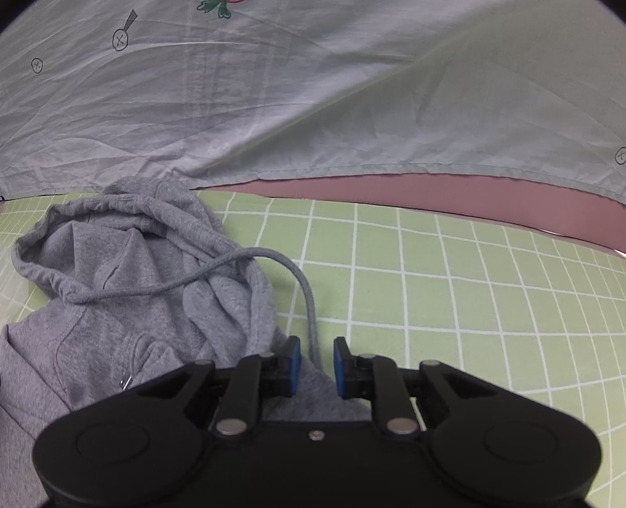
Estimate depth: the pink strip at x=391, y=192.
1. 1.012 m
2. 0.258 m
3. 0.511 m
2.
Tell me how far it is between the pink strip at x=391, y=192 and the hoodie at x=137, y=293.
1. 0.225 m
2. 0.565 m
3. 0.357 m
1.
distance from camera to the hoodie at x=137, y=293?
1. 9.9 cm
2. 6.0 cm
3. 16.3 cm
3.
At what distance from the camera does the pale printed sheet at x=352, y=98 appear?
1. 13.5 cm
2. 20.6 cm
2.
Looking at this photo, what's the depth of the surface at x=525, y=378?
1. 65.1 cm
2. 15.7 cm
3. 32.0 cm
2.
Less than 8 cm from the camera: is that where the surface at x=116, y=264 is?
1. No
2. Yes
1.
